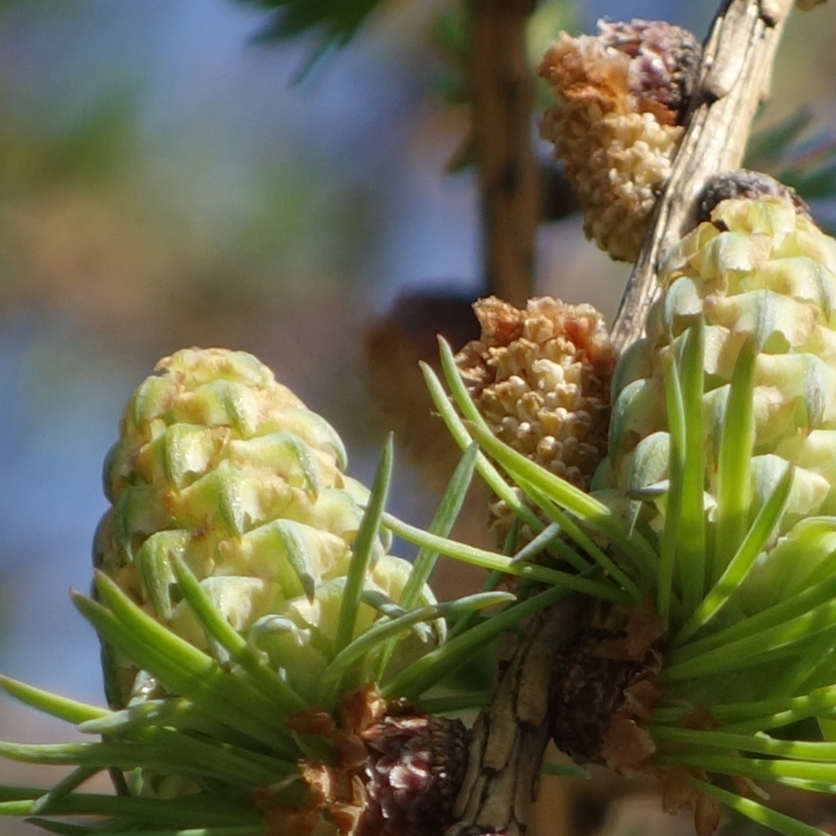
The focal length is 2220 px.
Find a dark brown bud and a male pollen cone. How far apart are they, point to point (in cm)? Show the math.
Dark brown bud: at (409, 785), depth ≈ 9.5 cm
Male pollen cone: at (619, 122), depth ≈ 11.2 cm
Offset in the image plane ≈ 3.3 cm
Depth offset = 11.2 - 9.5 = 1.7 cm
Total distance = sqrt(offset in the image plane^2 + depth offset^2) = sqrt(3.3^2 + 1.7^2) = 3.7 cm
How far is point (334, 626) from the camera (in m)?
0.097
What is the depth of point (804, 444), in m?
0.095
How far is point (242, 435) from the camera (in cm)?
10.0
